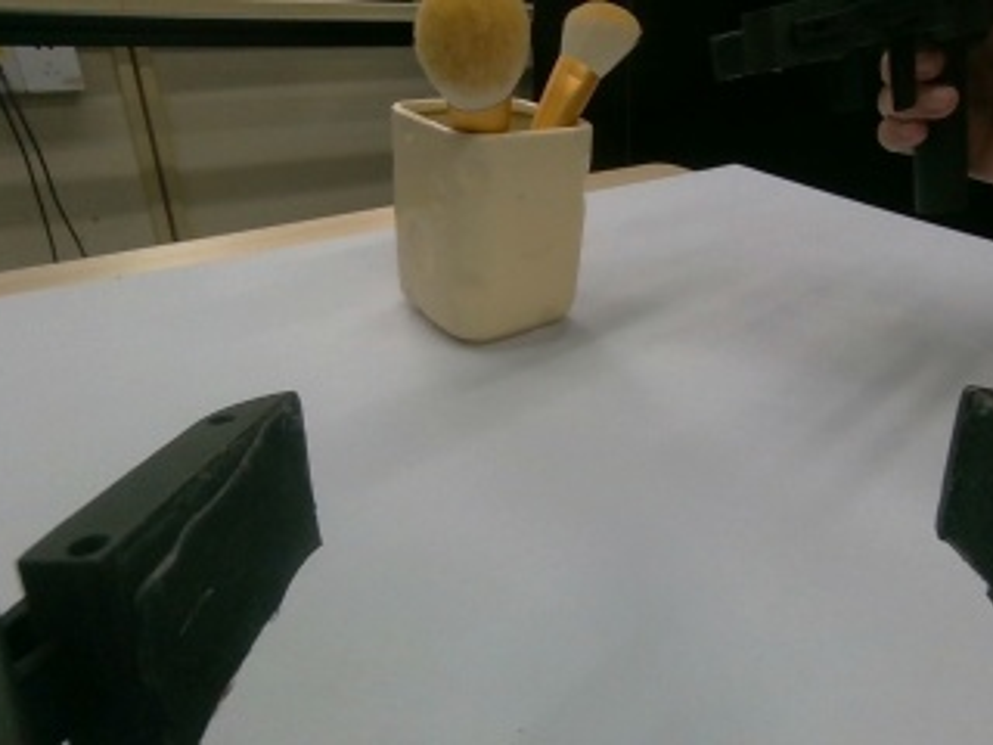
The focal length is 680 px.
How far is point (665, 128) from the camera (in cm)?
143.7
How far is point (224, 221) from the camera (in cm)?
147.6
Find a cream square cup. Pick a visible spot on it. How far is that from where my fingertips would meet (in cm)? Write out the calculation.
Where the fingertips would meet: at (617, 417), depth ≈ 11.4 cm
Cream square cup: at (488, 187), depth ≈ 30.7 cm
Ahead = object depth - fingertip depth = 30.7 - 11.4 = 19.3 cm
Right of the fingertips ≈ -4.2 cm
Down from the fingertips ≈ -9.2 cm
Straight-line distance = sqrt(ahead^2 + right^2 + down^2) = sqrt(19.3^2 + (-4.2)^2 + (-9.2)^2) = 21.8 cm
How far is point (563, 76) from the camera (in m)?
0.324
